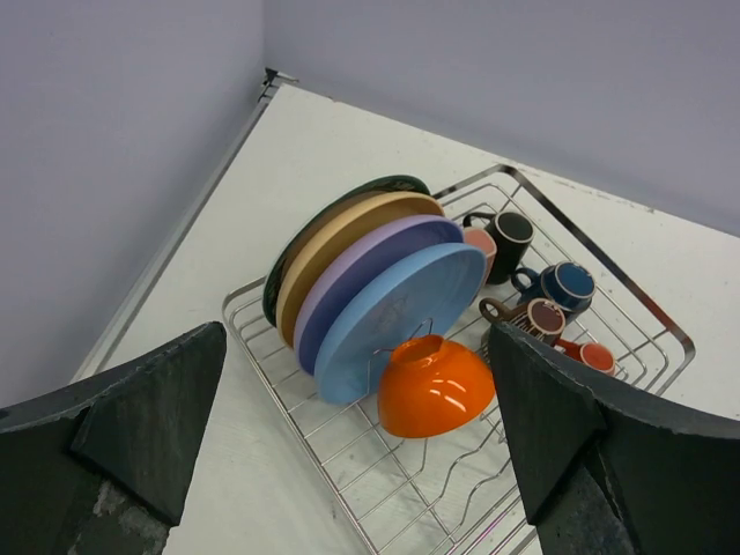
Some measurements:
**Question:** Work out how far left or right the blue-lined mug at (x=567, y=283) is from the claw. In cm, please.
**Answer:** 21.8 to the right

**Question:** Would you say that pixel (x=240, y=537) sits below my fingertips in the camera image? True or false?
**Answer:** True.

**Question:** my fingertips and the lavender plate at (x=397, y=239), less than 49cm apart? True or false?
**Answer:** True.

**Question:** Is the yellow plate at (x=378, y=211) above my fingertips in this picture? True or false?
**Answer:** True.

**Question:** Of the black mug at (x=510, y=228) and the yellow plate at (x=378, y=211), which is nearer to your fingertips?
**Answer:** yellow plate

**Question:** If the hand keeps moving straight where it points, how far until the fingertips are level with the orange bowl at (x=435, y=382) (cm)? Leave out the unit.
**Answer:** 11.3

